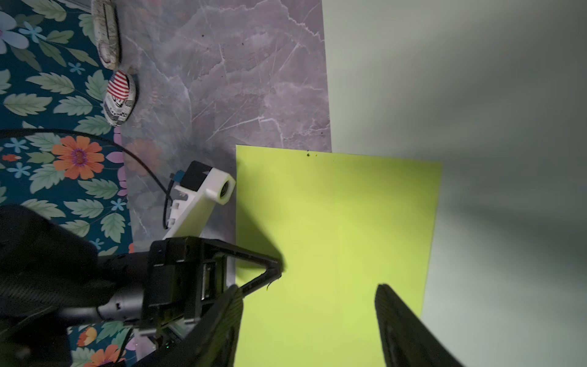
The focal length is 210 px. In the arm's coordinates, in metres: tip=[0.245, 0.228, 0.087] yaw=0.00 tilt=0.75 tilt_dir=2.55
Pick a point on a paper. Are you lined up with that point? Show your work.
Paper: at (339, 213)
Spot straight below the gripper: (368, 243)
Error right in the picture: about -0.024 m
Error up in the picture: about 0.018 m
Picture right, in the arm's axes = (cos(yaw), sin(yaw)) = (cos(0.00), sin(0.00)) = (1.000, 0.000)
Picture up, in the arm's axes = (-sin(yaw), cos(yaw)) = (0.000, 1.000)
Move = error right * picture right + error up * picture up = -0.024 * (1.000, 0.000) + 0.018 * (0.000, 1.000) = (-0.024, 0.018) m
Target = tip + move = (0.245, 0.228) + (-0.024, 0.018) = (0.221, 0.246) m
Length of the move = sqrt((-0.024)^2 + 0.018^2) = 0.030 m
Lined up (within 0.02 m)? 0.030 >= 0.02, so no
